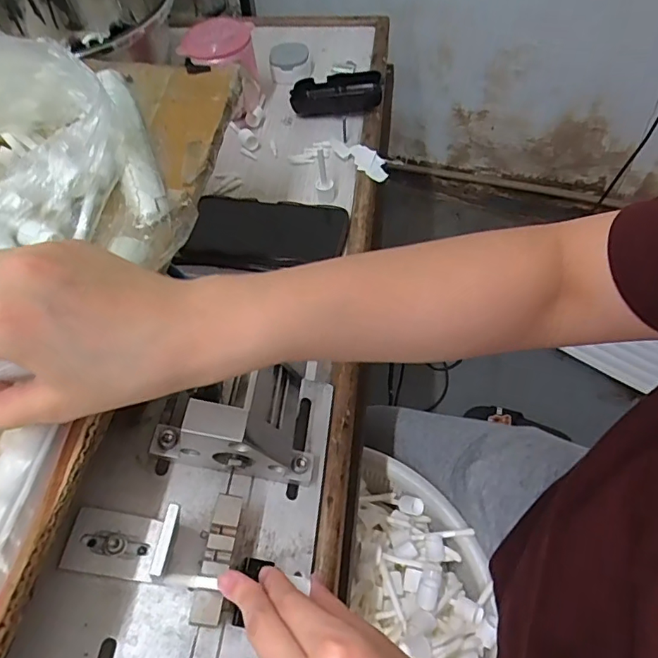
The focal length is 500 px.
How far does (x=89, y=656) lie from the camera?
282 millimetres

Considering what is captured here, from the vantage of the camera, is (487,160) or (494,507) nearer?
(494,507)

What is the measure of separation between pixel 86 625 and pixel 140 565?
0.040 m

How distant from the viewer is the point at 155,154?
37.1 cm

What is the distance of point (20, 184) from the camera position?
310 millimetres

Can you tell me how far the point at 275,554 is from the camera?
1.086 ft

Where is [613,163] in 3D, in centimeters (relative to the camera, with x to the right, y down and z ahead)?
(74.5, -43.3, 132.3)

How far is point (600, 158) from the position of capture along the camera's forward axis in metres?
1.323

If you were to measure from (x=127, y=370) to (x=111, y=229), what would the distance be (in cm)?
16.3

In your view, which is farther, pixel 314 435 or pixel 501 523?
pixel 501 523

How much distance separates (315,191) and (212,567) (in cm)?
37.9

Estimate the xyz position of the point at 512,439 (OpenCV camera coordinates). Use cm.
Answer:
(19.2, 11.6, 52.9)

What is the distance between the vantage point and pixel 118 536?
309 millimetres

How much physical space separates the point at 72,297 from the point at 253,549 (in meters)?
0.210

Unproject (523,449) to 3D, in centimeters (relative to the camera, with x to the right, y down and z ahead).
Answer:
(19.8, 12.3, 51.5)

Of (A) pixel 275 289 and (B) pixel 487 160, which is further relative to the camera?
(B) pixel 487 160

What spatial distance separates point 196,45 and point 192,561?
53.9cm

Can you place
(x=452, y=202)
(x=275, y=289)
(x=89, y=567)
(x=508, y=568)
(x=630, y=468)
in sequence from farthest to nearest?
(x=452, y=202), (x=508, y=568), (x=89, y=567), (x=630, y=468), (x=275, y=289)

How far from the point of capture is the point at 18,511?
227 mm

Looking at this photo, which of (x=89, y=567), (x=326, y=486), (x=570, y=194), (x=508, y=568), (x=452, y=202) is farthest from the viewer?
(x=452, y=202)

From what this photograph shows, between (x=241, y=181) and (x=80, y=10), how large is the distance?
1.125ft

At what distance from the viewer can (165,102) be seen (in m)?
0.404

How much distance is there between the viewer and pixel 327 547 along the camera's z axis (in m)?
0.347
